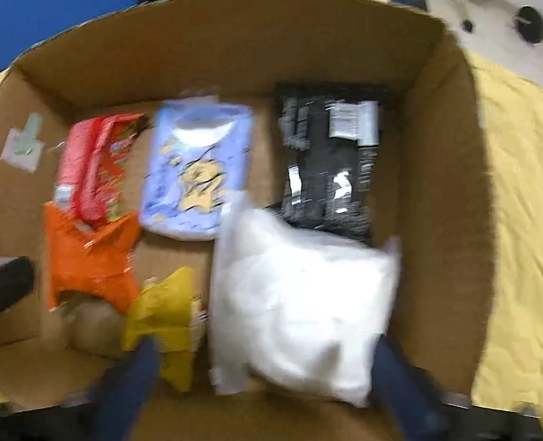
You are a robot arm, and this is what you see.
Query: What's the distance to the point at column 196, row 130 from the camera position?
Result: ~199 mm
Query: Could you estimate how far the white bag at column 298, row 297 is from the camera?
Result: ~142 mm
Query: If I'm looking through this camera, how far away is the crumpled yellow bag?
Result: ~154 mm
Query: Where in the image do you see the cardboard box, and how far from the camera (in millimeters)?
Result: column 217, row 44, 175 mm
